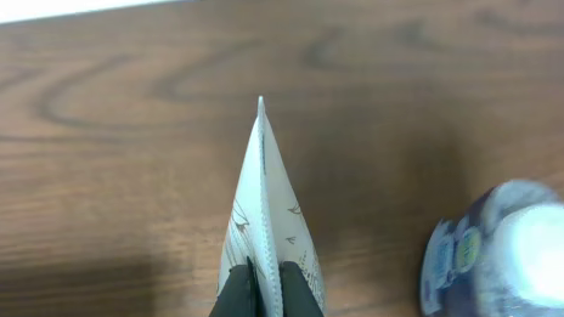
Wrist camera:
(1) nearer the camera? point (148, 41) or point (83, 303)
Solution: In the depth comparison of point (148, 41) and point (83, 303), the closer one is point (83, 303).
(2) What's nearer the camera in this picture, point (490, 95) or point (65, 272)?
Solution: Of point (490, 95) and point (65, 272), the camera is closer to point (65, 272).
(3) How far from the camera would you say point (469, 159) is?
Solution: The photo places point (469, 159) at a depth of 314 mm.
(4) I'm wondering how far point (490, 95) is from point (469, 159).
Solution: In the real scene, point (469, 159) and point (490, 95) are separated by 65 mm, point to point.
